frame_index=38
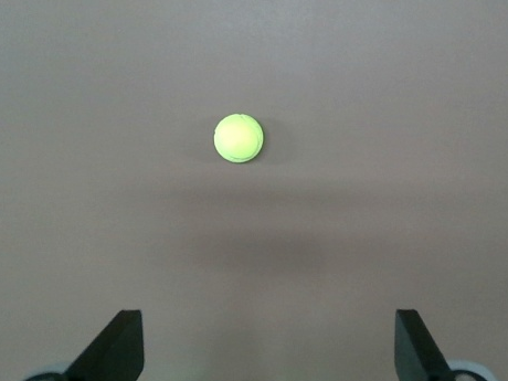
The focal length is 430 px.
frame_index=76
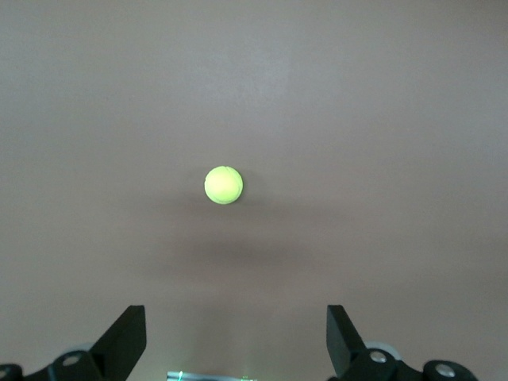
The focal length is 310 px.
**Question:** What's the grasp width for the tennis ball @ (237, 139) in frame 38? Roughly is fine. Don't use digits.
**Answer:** Seven centimetres.

